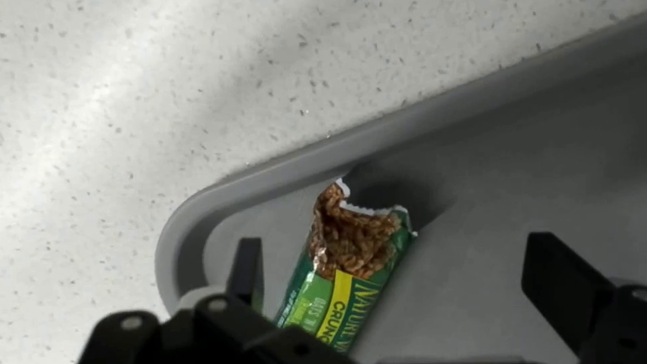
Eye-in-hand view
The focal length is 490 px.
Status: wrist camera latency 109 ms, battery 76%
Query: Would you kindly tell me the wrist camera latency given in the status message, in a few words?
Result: 109 ms
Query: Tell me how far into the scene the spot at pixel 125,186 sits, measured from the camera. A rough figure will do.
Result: It's about 244 millimetres away.
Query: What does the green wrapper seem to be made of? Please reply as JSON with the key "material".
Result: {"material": "plastic film"}
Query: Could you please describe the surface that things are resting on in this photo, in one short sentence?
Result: A grey tray with raised edges is sitting on a pale, speckled countertop.
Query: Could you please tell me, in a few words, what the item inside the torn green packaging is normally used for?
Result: Eating as a snack
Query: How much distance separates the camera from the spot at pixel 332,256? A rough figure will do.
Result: I'd say 215 millimetres.
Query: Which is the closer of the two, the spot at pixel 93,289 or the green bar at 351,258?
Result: That would be the green bar at 351,258.
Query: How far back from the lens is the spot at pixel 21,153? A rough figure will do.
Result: That's 243 millimetres.
